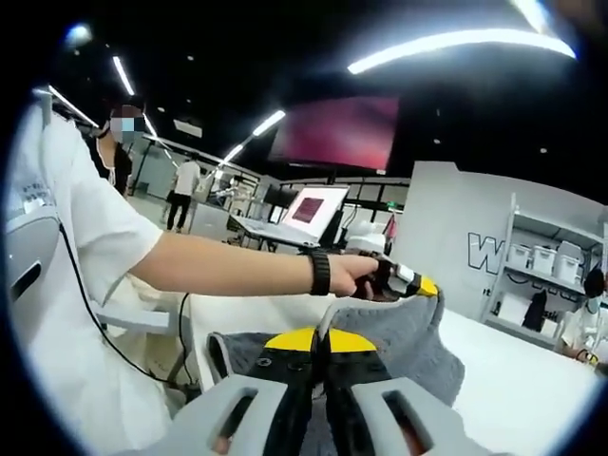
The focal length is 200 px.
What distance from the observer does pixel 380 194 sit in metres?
4.043

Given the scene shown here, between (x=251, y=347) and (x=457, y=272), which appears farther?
(x=457, y=272)

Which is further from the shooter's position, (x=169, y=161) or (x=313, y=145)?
(x=169, y=161)

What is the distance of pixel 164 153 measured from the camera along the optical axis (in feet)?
13.500

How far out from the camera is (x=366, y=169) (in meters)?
0.625

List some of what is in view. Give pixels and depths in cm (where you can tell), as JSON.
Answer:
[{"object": "white table", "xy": [532, 380]}, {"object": "grey towel", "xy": [405, 336]}, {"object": "laptop", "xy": [304, 214], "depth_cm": 81.9}]

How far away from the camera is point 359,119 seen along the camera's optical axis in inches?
26.06

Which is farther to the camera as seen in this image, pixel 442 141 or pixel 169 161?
pixel 169 161

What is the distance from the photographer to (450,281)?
7.544 feet

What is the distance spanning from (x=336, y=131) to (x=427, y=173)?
2786 mm

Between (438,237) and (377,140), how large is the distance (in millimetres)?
2536

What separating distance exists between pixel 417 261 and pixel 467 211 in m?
1.107

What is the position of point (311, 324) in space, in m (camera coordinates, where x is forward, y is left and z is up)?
(0.346, 0.007, -0.161)

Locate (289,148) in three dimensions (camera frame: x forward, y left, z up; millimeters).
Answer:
(835, 115, 397)

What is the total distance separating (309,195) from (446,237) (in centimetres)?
251.9

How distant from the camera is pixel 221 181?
15.159 ft

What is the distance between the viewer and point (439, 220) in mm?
2584

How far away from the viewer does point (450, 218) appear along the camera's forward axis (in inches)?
97.40
